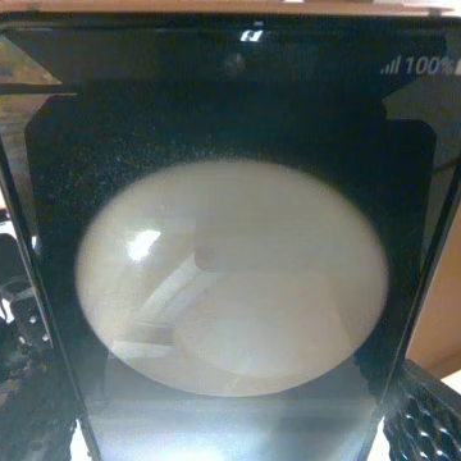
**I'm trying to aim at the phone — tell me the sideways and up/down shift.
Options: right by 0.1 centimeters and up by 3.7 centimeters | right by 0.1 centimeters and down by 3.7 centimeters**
right by 0.1 centimeters and up by 3.7 centimeters

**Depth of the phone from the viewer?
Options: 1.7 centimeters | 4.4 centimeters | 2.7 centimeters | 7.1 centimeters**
7.1 centimeters

